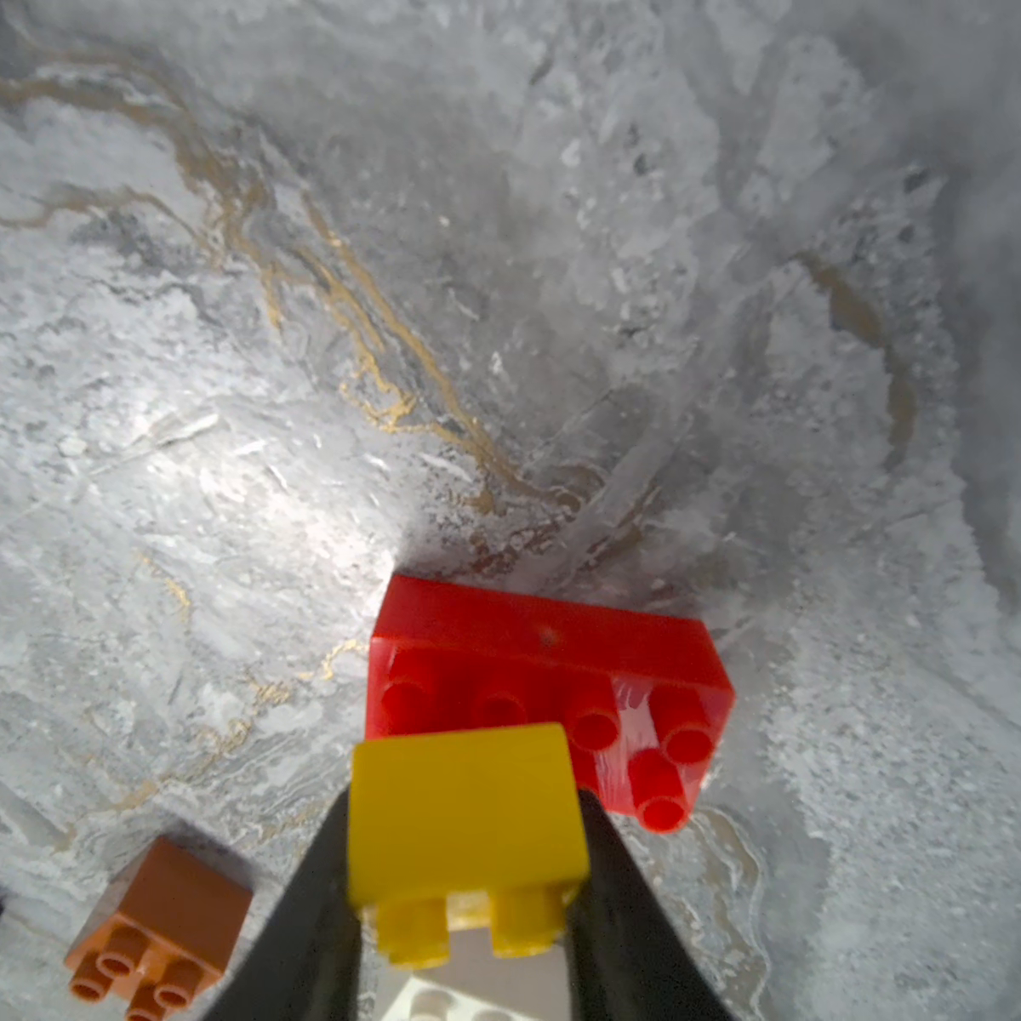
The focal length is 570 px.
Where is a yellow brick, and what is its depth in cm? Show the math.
Pixel: (465, 813)
Opposite edges: (349, 858), (584, 836)
Apparent span = sqrt((584 - 349)^2 + (858 - 836)^2) = 236 px
Real span: about 3.0 cm
Depth = focal length * real span / apparent span = 570 * 3.0 / 236 = 7.2 cm
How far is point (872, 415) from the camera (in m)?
0.096
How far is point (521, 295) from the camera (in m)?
0.091
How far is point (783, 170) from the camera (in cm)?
8.3
